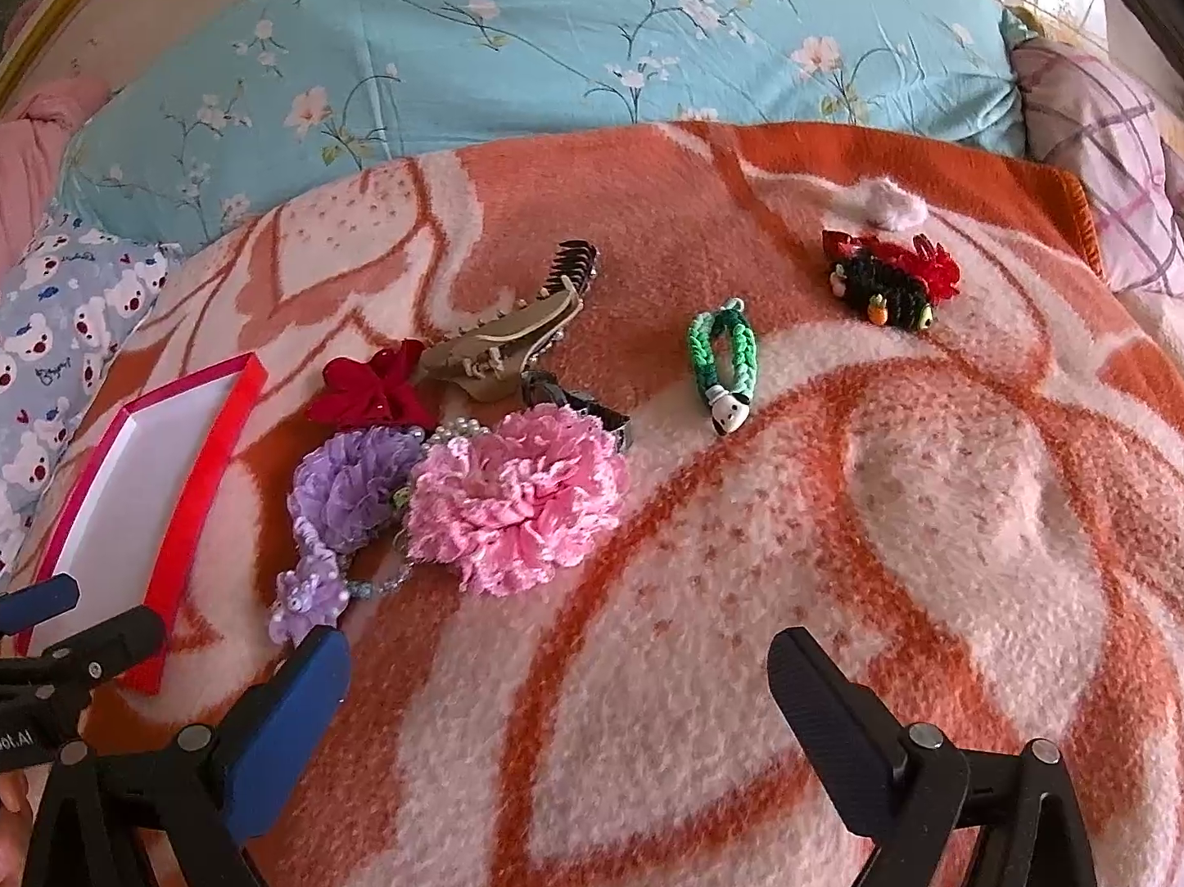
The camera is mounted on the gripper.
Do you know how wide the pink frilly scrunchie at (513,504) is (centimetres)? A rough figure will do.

9 centimetres

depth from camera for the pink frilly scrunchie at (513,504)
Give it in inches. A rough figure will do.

7 inches

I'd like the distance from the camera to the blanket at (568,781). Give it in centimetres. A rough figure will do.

14 centimetres

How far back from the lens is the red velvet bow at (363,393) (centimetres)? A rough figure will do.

31 centimetres

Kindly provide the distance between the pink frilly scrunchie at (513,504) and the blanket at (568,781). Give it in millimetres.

100 millimetres

